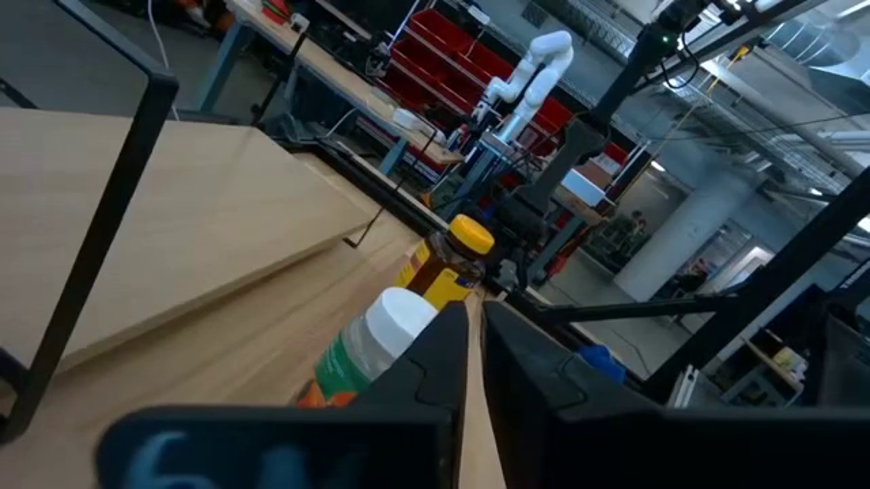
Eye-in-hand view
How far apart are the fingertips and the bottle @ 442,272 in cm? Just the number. 32
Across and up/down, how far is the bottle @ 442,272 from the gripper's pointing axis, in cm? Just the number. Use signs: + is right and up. [-1, -11]
